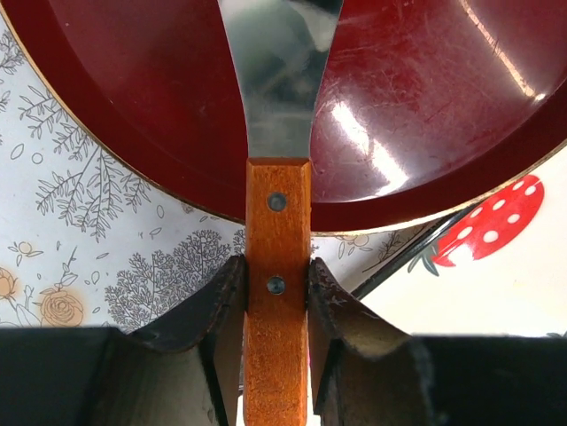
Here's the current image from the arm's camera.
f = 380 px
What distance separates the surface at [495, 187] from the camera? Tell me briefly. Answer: About 6.9 inches from the camera.
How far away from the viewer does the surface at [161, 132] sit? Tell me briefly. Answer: That's 7.7 inches.
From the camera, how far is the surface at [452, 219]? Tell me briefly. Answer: Maybe 7.5 inches.
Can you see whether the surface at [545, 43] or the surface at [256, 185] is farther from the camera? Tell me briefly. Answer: The surface at [545, 43] is deeper.
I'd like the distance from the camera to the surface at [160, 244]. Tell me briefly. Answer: It's roughly 8.6 inches from the lens.
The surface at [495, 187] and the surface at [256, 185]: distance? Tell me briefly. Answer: roughly 4.6 inches
